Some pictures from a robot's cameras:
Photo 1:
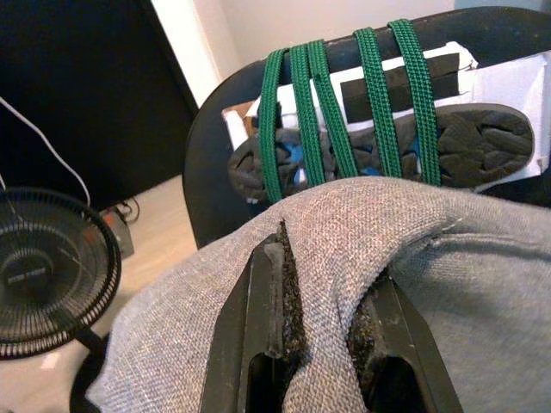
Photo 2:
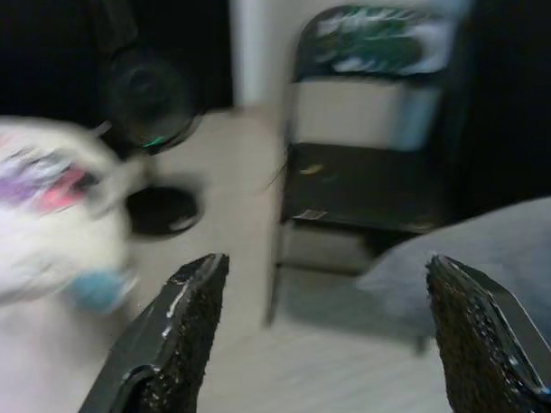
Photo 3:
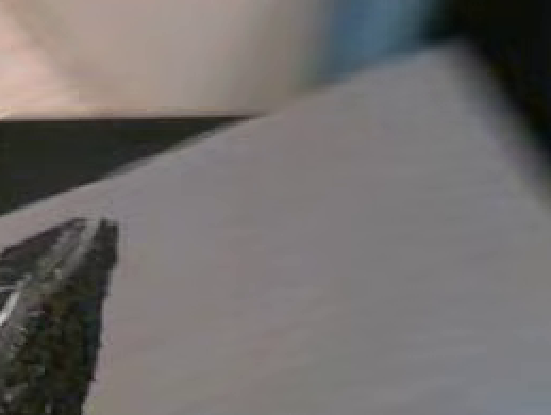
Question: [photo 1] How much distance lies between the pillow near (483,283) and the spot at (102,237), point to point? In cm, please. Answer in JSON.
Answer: {"estimate_cm": 74.8}

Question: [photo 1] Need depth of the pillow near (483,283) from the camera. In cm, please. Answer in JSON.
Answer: {"estimate_cm": 10.1}

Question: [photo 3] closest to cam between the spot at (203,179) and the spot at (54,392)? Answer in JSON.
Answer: {"estimate": "spot at (54,392)"}

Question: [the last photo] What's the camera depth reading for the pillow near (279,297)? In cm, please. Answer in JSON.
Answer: {"estimate_cm": 38.6}

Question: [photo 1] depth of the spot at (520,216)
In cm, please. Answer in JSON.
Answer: {"estimate_cm": 11.3}

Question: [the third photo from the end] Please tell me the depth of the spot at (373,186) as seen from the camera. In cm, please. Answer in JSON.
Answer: {"estimate_cm": 10.3}

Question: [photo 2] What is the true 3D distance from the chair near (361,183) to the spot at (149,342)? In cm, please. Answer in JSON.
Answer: {"estimate_cm": 84.8}

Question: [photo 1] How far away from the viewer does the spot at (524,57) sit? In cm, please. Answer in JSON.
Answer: {"estimate_cm": 26.3}

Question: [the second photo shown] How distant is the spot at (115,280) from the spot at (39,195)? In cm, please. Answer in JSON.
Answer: {"estimate_cm": 22.8}

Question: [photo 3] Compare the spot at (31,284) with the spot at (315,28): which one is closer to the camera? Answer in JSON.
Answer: {"estimate": "spot at (31,284)"}

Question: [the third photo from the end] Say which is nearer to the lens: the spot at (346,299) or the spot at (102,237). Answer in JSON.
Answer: {"estimate": "spot at (346,299)"}

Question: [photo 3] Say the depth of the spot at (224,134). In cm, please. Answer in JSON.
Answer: {"estimate_cm": 47.8}

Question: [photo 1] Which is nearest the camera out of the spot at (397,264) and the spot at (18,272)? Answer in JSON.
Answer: {"estimate": "spot at (397,264)"}

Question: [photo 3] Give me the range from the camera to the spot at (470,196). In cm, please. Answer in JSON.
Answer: {"estimate_cm": 44.5}

